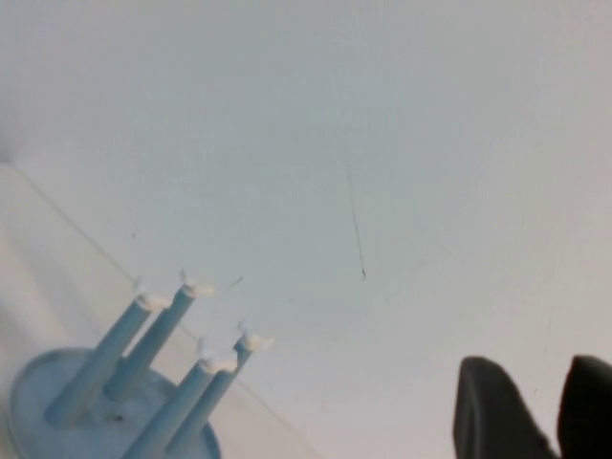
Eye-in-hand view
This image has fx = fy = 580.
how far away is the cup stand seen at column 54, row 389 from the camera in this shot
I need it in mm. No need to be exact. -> 447 mm
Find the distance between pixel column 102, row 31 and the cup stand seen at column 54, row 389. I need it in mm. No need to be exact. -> 421 mm
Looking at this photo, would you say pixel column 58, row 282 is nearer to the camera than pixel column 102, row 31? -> yes
